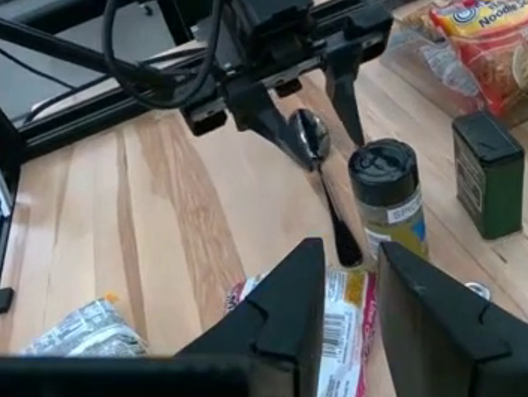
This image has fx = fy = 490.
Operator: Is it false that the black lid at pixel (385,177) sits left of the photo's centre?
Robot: yes
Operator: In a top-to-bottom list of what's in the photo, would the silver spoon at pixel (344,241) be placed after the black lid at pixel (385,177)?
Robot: yes
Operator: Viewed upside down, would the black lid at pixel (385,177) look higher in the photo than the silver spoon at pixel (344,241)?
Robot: no
